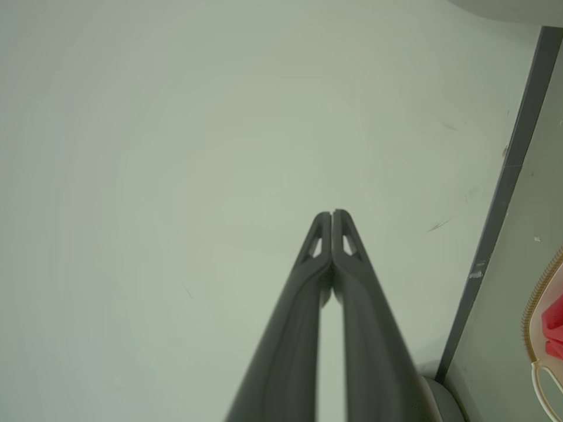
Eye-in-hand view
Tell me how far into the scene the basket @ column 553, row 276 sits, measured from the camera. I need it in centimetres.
around 34.5 cm

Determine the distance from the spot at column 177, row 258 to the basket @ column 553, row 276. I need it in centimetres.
around 68.7 cm

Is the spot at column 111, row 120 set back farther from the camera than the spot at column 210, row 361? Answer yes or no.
no

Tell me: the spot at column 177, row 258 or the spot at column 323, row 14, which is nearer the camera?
the spot at column 323, row 14

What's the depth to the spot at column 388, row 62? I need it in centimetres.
around 49.2 cm

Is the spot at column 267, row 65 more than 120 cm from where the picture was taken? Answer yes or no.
no

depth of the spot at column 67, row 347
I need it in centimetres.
around 77.3 cm

